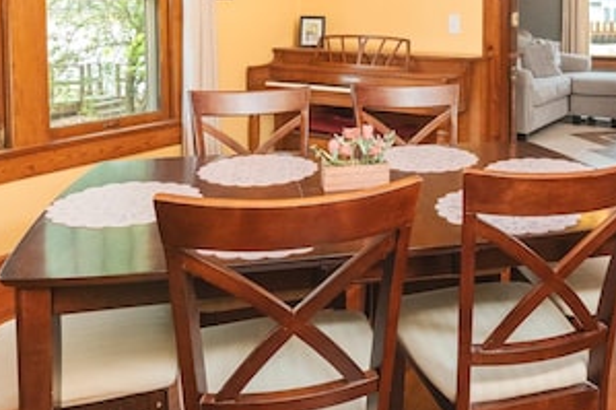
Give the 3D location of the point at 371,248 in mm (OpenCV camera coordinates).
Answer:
(110, 73, 1348)

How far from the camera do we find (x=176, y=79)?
4.52m

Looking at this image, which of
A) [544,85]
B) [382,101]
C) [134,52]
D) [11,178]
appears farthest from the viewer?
[544,85]

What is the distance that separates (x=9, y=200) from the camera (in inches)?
147

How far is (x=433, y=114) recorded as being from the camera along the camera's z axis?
4422mm

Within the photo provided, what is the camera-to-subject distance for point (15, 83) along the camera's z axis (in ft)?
12.1

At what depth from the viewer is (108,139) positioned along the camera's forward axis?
416 centimetres

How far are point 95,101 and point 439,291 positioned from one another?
2.75 meters

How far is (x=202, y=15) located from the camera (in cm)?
435

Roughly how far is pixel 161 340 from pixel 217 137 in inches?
46.9

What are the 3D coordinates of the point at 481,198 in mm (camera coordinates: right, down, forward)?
(303, -11, 1361)

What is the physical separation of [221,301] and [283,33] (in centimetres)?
374

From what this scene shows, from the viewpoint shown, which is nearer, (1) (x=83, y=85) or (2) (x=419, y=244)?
(2) (x=419, y=244)

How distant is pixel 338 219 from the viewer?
1.25 m

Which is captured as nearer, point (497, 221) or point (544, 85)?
point (497, 221)

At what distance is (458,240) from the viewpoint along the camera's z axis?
5.38 ft

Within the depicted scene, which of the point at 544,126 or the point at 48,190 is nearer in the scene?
the point at 48,190

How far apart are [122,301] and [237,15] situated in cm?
355

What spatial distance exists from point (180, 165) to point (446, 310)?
0.98m

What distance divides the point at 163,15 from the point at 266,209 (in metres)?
3.45

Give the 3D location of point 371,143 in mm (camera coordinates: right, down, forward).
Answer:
(170, -163, 2069)

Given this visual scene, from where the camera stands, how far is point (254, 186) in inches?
84.9

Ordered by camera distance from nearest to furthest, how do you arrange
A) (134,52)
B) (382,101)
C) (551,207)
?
(551,207)
(382,101)
(134,52)
